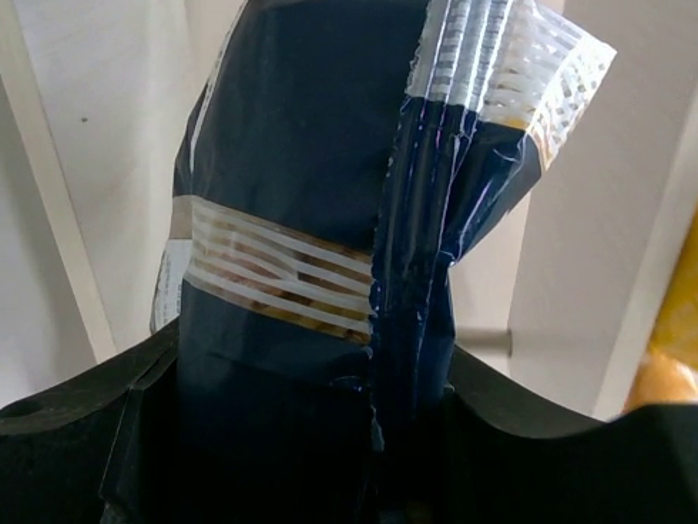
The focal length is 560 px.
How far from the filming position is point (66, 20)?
0.248m

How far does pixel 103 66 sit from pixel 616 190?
27.4cm

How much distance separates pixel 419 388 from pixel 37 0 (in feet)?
0.785

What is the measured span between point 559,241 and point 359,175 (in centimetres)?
33.0

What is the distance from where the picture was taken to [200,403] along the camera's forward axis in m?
0.092

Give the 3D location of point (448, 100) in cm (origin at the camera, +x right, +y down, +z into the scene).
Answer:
(1.5, -2.4, 8.3)

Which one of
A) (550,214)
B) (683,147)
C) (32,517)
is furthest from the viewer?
(550,214)

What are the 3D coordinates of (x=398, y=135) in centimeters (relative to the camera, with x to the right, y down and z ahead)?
(0.7, -1.9, 8.4)

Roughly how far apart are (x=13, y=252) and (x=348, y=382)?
0.311 meters

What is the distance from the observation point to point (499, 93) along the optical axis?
0.084 meters

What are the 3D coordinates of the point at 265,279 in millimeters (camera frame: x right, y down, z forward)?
(-13, 3, 88)

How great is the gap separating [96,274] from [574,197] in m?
0.287

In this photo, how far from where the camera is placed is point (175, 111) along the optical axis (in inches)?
15.19

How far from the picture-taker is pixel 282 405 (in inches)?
3.45

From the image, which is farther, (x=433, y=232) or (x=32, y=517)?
(x=433, y=232)

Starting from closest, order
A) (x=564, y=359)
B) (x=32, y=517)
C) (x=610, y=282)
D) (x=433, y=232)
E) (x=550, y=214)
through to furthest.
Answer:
1. (x=32, y=517)
2. (x=433, y=232)
3. (x=610, y=282)
4. (x=564, y=359)
5. (x=550, y=214)

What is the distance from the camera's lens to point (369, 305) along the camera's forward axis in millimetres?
85

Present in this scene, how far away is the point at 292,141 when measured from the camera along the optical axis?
88 mm

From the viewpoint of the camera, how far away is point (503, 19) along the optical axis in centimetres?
8.4

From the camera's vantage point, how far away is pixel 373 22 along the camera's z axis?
87 millimetres

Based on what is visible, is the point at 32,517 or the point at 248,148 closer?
the point at 32,517

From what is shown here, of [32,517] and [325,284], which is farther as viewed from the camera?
[325,284]

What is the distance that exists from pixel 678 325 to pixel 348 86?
0.251 m
